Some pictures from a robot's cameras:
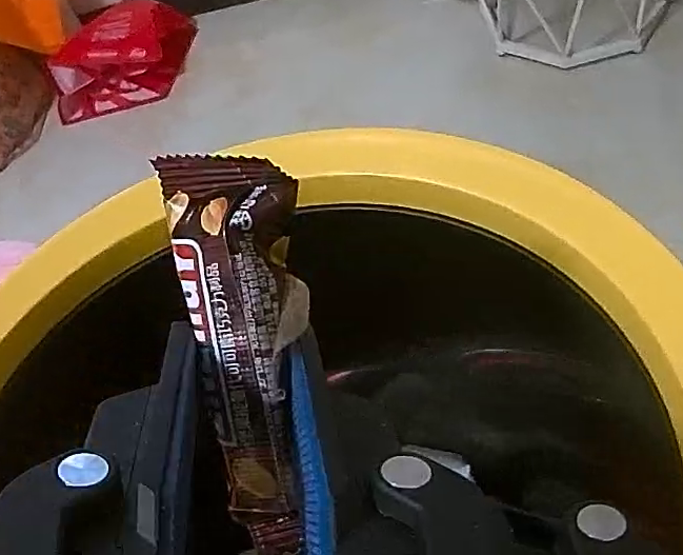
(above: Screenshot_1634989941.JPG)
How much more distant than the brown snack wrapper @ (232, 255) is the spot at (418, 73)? 98.6 centimeters
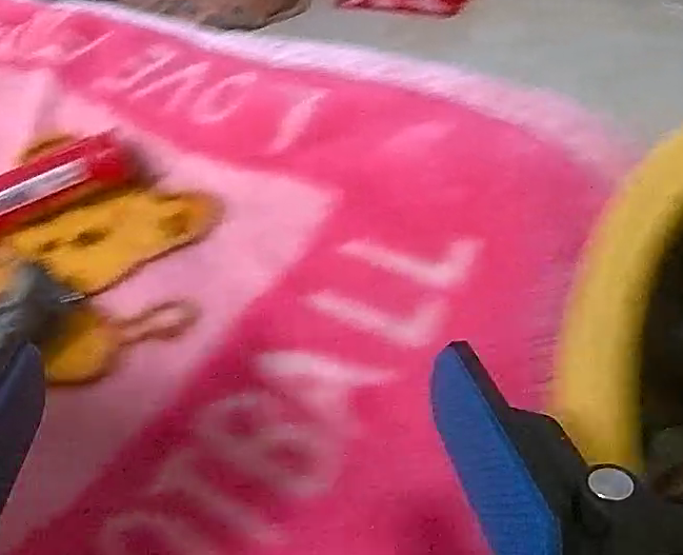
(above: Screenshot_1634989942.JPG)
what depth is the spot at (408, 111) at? 30.9 centimeters
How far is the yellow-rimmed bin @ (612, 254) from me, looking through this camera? 18.7 centimeters
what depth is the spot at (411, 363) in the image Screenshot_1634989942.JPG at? 23.2 centimeters
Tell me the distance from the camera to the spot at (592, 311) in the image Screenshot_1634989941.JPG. 18.7 centimeters
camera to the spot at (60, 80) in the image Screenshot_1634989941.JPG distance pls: 137.9 centimeters
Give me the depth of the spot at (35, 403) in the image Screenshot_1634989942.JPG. 10.3 centimeters
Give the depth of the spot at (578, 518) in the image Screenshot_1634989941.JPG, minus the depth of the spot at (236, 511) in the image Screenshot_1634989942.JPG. -13.0 centimeters
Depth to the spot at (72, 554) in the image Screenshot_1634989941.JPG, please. 6.6 centimeters
